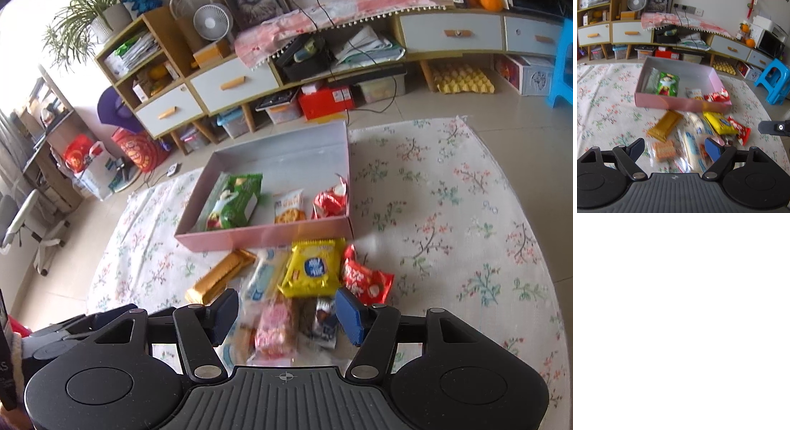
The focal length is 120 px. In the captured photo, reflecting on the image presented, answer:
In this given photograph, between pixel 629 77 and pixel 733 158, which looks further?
pixel 629 77

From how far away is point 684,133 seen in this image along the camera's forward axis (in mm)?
244

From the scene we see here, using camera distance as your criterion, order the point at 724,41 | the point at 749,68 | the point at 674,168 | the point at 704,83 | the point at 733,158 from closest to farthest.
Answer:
the point at 733,158, the point at 674,168, the point at 704,83, the point at 724,41, the point at 749,68

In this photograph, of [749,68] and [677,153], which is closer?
[677,153]

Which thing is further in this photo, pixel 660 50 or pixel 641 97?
pixel 660 50

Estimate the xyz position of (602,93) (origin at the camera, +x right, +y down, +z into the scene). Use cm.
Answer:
(-22.3, -3.9, 28.5)

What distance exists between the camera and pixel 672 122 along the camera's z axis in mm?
259

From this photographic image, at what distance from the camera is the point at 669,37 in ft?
3.02

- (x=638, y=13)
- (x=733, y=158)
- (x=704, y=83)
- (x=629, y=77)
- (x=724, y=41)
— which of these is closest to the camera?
(x=733, y=158)

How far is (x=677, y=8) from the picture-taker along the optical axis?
0.92 meters

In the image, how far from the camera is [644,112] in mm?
280

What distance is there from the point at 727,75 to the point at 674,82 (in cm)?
109.0

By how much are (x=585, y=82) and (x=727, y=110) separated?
450 mm

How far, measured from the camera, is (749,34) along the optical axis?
1051mm

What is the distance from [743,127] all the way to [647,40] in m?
1.01

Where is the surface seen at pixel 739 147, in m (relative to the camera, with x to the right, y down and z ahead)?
(0.145, 0.102, 0.275)

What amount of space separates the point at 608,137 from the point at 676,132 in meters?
0.15

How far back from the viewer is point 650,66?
0.40 metres

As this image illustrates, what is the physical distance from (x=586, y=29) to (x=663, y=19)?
72.0 cm

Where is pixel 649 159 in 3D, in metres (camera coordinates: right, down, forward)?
(-0.062, 0.098, 0.207)

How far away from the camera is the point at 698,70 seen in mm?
445

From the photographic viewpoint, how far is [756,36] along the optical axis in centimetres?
97.6

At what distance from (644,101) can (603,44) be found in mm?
1052
